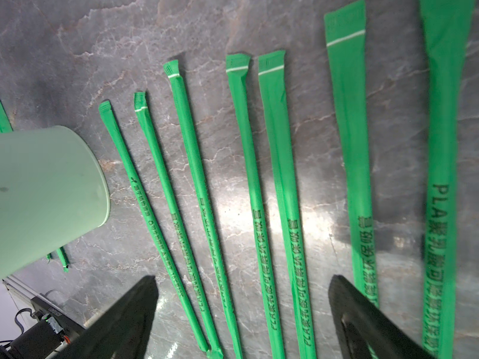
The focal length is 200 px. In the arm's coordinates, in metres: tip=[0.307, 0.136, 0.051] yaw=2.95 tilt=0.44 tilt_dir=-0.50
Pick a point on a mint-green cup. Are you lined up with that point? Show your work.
Mint-green cup: at (30, 197)
Spot straight below the gripper: (265, 244)
Offset right in the image ≈ -0.165 m
Offset up in the image ≈ 0.015 m
Image right, in the arm's axes = (cos(yaw), sin(yaw)) = (cos(2.95), sin(2.95)) = (-0.982, 0.190)
Image up, in the arm's axes = (-sin(yaw), cos(yaw)) = (-0.190, -0.982)
Move = offset right × image right + offset up × image up = -0.165 × (-0.982, 0.190) + 0.015 × (-0.190, -0.982) = (0.159, -0.046) m
Goal = tip + move = (0.307, 0.136) + (0.159, -0.046) = (0.466, 0.090) m
Length of the move = √(0.159² + (-0.046)²) = 0.166 m
Lined up (within 0.02 m)? 0.166 ≥ 0.02, so no
